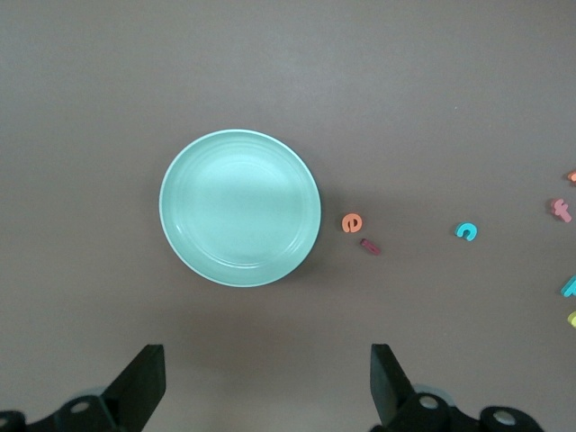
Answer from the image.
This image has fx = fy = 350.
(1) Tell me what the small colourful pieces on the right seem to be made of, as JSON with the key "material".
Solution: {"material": "plastic or foam"}
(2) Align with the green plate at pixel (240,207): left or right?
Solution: left
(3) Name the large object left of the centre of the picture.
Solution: It is a round plate.
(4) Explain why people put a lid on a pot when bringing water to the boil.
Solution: A lid traps heat and steam, so the water boils sooner.
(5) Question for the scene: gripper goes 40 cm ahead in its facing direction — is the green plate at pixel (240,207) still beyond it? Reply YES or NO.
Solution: NO
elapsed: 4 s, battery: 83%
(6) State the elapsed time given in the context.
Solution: The elapsed time is 4 s.
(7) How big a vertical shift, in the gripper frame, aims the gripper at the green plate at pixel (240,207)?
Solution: up 5.3 cm
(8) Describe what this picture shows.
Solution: A turquoise plate sits on a plain grey-brown surface with several small colourful pieces, some shaped like letters, to its right and two black gripper fingers at the bottom edge.
